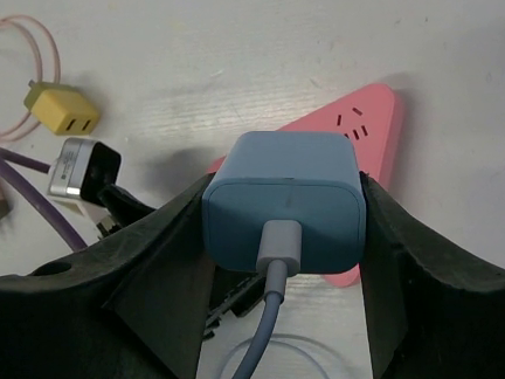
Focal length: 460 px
Vertical direction of the yellow plug at (62, 109) from the blue plug at (286, 202) in the frame: up
Compared with the blue plug at (286, 202), the yellow plug at (62, 109) sits to the left in the photo.
the strip is the destination; in depth from the camera, the blue plug at (286, 202) goes farther
the depth move for the yellow plug at (62, 109) to reach the blue plug at (286, 202), relative to the camera, is closer
The blue plug at (286, 202) is the target; the vertical direction the strip needs to travel in the image is down.
For the yellow plug at (62, 109) to get to the strip, it must be dragged across the image to the right.
